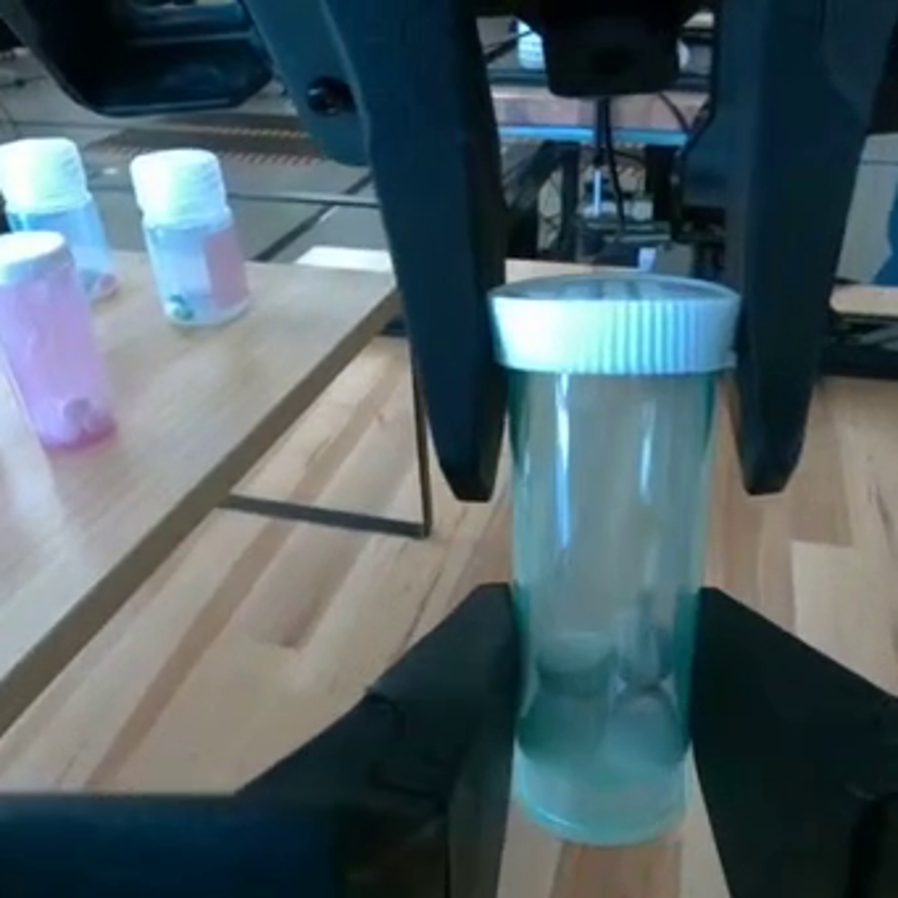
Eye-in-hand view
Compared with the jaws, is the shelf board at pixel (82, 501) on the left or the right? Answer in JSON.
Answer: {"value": "left"}
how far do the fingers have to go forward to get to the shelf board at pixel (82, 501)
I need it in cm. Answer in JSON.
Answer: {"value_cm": 12.6}
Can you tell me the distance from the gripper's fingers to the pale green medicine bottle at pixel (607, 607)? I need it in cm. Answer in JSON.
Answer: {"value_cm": 1.9}
